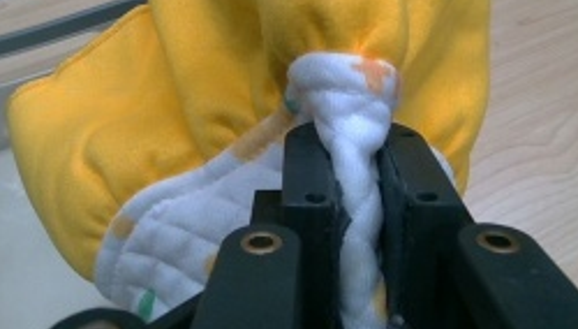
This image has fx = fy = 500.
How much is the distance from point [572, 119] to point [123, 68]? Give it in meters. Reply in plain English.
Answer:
The distance separating point [572, 119] and point [123, 68] is roughly 0.340 meters.
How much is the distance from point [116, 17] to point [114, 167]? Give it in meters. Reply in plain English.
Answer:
The distance separating point [116, 17] and point [114, 167] is roughly 0.206 meters.
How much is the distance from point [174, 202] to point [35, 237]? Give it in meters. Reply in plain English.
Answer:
The distance separating point [174, 202] and point [35, 237] is roughly 0.242 meters.
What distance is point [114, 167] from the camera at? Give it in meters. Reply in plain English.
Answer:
Point [114, 167] has a depth from the camera of 0.140 meters.
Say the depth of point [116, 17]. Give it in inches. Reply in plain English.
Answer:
Along the camera's viewing axis, point [116, 17] is 12.3 inches out.
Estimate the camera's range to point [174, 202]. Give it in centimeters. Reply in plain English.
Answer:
Point [174, 202] sits 12.2 centimeters from the camera.
